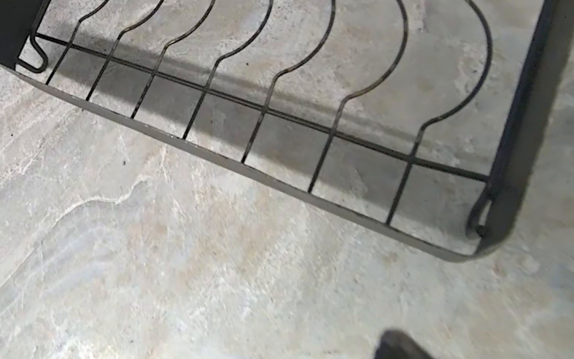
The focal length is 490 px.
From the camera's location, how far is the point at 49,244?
1.003 ft

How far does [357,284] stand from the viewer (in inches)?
10.76

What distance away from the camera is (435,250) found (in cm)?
27.0

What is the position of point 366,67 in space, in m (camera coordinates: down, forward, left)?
(-0.058, 0.283, -0.040)

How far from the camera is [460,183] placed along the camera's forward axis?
0.271 metres

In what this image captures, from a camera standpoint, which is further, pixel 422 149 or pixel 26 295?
pixel 26 295

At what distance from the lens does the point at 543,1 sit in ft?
0.833

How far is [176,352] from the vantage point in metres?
0.284

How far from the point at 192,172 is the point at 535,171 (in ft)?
0.548

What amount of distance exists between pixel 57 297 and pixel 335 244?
172mm

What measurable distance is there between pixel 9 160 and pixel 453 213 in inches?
10.91

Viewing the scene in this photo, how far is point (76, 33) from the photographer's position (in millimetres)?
324

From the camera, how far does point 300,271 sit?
27.8 centimetres

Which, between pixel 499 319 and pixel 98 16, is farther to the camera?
pixel 98 16

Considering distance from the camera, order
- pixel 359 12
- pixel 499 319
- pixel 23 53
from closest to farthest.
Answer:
pixel 499 319
pixel 359 12
pixel 23 53

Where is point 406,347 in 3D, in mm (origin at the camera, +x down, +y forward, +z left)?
(27, 107, -20)

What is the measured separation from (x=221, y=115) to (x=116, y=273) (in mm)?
109

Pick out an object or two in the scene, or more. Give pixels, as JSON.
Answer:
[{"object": "dish rack", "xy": [538, 66]}]
